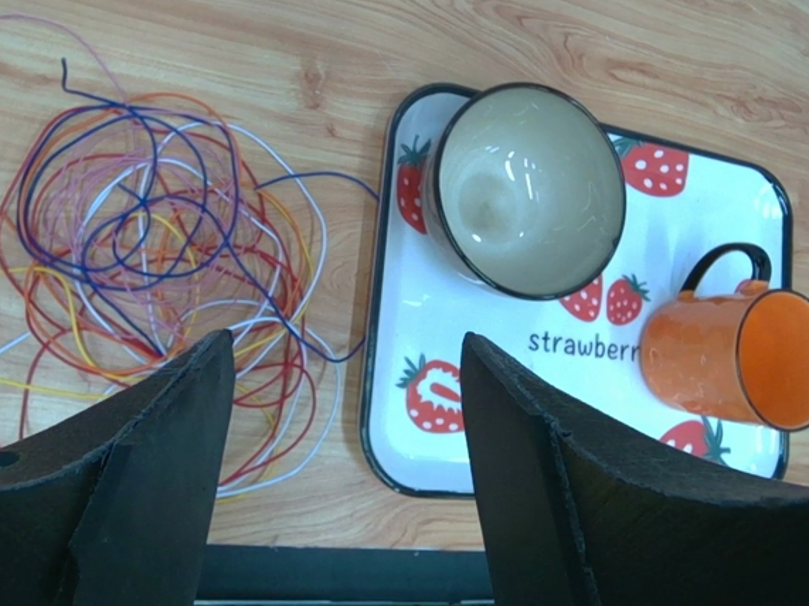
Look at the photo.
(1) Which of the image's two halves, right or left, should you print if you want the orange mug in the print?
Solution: Right.
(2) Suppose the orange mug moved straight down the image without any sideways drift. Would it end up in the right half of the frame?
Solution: Yes.
